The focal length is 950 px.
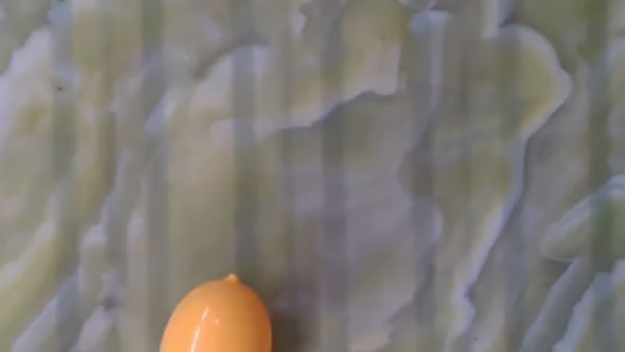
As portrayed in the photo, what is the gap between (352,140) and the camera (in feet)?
1.392

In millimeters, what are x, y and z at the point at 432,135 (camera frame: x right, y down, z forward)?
(54, -18, 424)

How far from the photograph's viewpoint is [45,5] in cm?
42.9

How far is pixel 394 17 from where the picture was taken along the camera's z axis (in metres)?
0.427

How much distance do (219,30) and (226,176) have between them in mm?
64

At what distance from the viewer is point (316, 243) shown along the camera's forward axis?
42.2cm

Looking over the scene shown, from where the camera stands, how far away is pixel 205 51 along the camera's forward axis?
42.7cm

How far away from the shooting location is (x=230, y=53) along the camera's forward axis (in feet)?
1.401

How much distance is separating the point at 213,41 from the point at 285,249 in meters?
0.098

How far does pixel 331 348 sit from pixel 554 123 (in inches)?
5.58

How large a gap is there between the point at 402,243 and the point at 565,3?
12.9cm

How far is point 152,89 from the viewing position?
42.7 cm

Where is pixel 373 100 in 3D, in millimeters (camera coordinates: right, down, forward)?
(27, -34, 425)

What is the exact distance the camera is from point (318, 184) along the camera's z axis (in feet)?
1.388

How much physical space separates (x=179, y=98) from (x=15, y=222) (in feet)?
0.297

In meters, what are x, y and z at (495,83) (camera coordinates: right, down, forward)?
(0.082, -0.041, 0.425)

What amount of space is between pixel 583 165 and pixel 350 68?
0.113m

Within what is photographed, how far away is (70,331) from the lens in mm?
421
